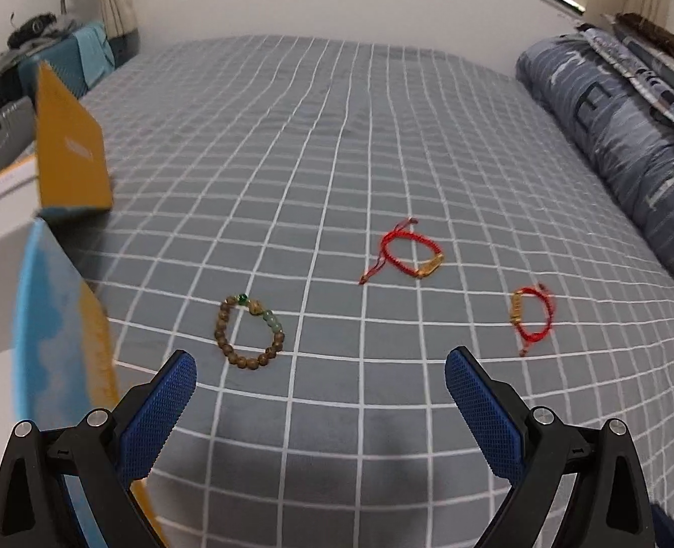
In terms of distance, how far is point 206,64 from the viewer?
0.677m

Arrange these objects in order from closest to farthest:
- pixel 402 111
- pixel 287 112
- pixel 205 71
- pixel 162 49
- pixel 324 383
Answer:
pixel 324 383
pixel 287 112
pixel 402 111
pixel 205 71
pixel 162 49

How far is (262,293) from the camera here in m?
0.260

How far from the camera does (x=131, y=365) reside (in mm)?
199

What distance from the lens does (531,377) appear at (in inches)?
8.86

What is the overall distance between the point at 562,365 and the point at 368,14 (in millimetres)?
1057

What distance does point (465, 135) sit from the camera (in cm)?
55.4

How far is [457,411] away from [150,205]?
0.390 meters

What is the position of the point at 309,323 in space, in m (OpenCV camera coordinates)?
(-0.022, 0.040, 0.246)

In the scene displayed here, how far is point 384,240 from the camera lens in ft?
1.035

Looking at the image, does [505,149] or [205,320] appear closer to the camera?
[205,320]

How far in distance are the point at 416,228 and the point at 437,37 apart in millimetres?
892

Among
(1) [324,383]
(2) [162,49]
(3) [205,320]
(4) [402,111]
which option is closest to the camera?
(1) [324,383]

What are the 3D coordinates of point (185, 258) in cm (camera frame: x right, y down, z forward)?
(-14.7, -1.5, 27.5)

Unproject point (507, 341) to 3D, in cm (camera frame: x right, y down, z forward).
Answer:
(15.6, 6.1, 24.8)

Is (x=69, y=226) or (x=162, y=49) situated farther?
(x=162, y=49)

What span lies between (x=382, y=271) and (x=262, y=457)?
7.55 inches

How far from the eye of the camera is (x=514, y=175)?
1.566 ft

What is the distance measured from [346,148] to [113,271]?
0.367 metres

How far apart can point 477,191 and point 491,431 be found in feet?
1.371

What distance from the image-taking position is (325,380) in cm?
21.6

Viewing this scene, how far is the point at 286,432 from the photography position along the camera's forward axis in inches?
7.41

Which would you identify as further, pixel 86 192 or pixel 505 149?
pixel 505 149
